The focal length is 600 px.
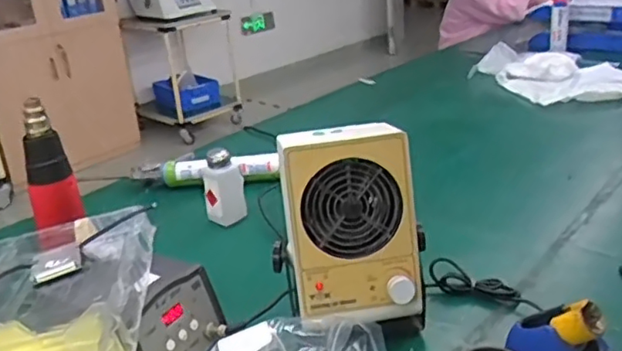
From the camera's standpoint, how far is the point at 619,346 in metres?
0.661

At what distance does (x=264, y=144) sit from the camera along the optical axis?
55.30 inches

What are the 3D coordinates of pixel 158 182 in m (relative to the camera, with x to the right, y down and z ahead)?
(-0.297, 0.012, 1.152)

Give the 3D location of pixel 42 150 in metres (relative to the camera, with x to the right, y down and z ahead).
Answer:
(-0.396, -0.038, 0.865)

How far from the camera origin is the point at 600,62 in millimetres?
1711

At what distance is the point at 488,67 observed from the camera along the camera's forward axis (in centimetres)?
164.0

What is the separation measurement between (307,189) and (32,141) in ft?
1.481

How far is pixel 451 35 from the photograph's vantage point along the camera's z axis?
249.4 centimetres

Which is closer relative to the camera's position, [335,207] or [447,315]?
[335,207]

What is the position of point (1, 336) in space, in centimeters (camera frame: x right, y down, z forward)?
(-30.7, 15.8, 59.3)

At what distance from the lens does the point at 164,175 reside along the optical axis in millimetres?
1140

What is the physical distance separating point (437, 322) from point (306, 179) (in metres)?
0.249

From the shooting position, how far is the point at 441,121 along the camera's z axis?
140.1cm

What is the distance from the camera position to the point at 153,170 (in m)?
1.143

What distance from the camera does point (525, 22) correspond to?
80.45 inches

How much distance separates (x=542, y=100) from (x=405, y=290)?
90.8 centimetres

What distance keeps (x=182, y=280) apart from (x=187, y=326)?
0.053 meters

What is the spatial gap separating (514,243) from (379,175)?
351 millimetres

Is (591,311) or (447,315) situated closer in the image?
(591,311)

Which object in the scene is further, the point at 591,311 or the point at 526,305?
the point at 526,305

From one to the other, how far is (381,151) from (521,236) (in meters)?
0.379
